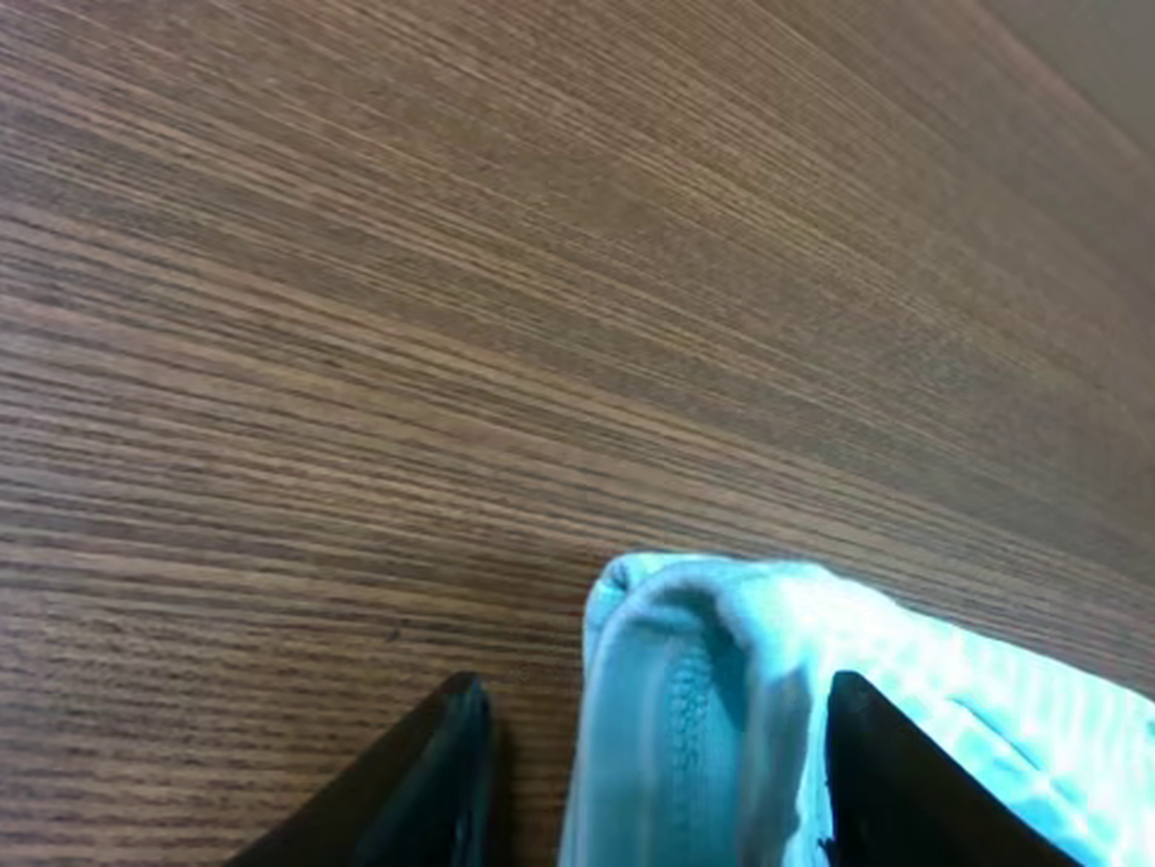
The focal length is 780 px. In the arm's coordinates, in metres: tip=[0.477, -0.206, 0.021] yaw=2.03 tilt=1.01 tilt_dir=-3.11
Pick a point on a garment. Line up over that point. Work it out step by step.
Garment: at (725, 637)
Going straight down, the gripper lands at: (593, 720)
Error right in the image ~ 0.016 m
Error up in the image ~ 0.012 m
Image right, in the arm's axes = (cos(yaw), sin(yaw)) = (cos(2.03), sin(2.03)) = (-0.443, 0.896)
Image up, in the arm's axes = (-sin(yaw), cos(yaw)) = (-0.896, -0.443)
Move = error right * image right + error up * image up = 0.016 * (-0.443, 0.896) + 0.012 * (-0.896, -0.443) = (-0.018, 0.009) m
New position = tip + move = (0.477, -0.206) + (-0.018, 0.009) = (0.459, -0.197) m
Distance to move = sqrt((-0.018)**2 + 0.009**2) = 0.02012 m
Lined up before moving (within 0.02 m)? 0.02012 >= 0.02, so no
